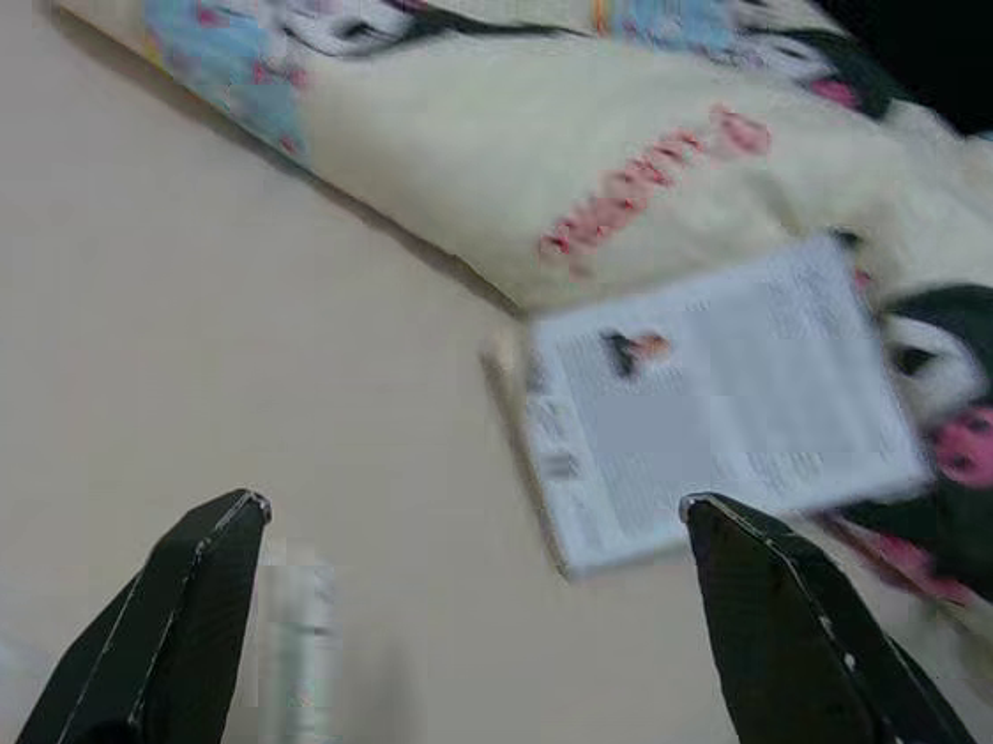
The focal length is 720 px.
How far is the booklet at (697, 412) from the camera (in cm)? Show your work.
True size ≈ 20.0 cm
Edges: (529, 462), (881, 359)
Apparent size = √((881 − 529)² + (462 − 359)²) = 367 px
Distance = focal length × true size ÷ apparent size = 720 × 20.0 ÷ 367 = 39.2 cm
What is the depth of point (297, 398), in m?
0.418
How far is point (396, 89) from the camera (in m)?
0.434
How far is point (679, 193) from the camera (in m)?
0.410
